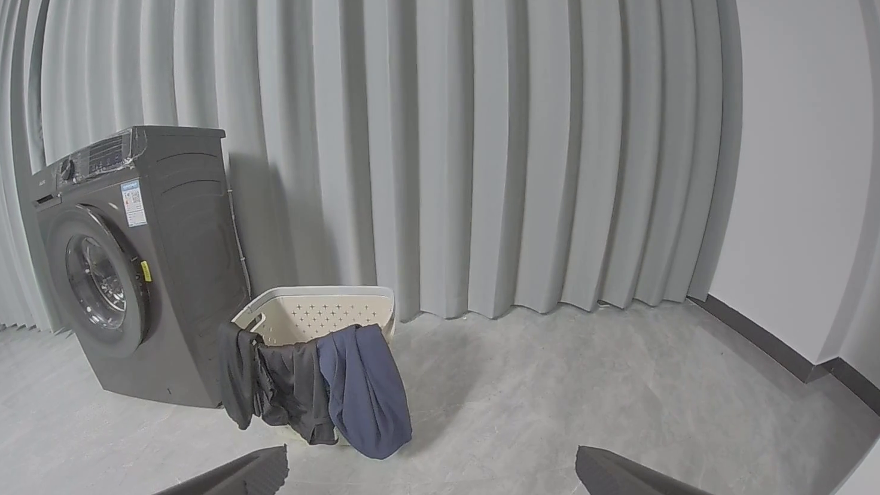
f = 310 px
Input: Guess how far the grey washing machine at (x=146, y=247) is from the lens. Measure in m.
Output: 0.614 m
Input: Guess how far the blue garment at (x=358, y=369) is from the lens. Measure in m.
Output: 0.585 m
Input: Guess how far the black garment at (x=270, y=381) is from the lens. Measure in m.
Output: 0.618 m
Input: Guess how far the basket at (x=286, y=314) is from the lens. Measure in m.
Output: 0.863 m
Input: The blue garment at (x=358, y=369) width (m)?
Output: 0.156 m
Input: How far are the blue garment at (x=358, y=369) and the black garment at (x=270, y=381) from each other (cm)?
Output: 21.2 cm
